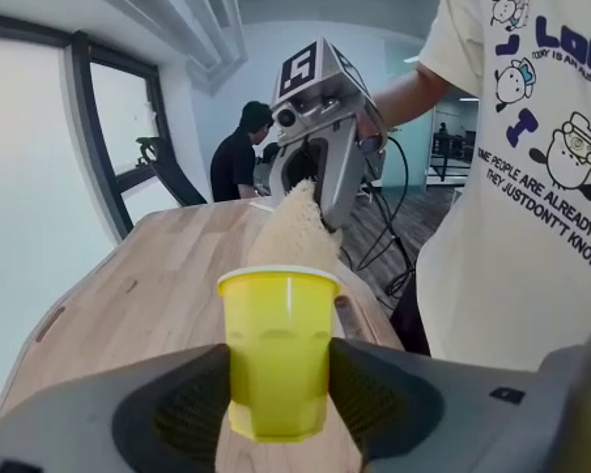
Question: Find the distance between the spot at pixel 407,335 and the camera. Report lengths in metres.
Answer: 0.272 meters

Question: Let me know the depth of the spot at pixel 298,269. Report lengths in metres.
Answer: 0.089 meters

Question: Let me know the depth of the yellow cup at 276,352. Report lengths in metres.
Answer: 0.077 meters

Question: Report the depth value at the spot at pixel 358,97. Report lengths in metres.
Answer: 0.148 meters

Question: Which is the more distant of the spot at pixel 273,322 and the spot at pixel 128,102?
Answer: The spot at pixel 128,102

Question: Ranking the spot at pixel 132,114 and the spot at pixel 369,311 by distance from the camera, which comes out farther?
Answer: The spot at pixel 132,114

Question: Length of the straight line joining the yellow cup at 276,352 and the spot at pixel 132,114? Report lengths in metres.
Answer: 1.683 meters

